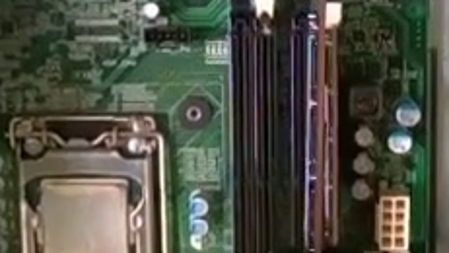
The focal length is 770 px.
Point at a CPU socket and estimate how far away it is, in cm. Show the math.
Position in the image: (92, 180)
Edges: (22, 212), (164, 208)
Size in pixels = √((164 - 22)² + (212 - 208)²) = 142 px
Actual size ≈ 4.9 cm
Distance from the camera = focal length × actual size / size in pixels = 770 × 4.9 / 142 = 26.6 cm
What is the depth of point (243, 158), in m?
0.263
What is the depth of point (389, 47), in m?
0.264
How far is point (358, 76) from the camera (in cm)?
26.4
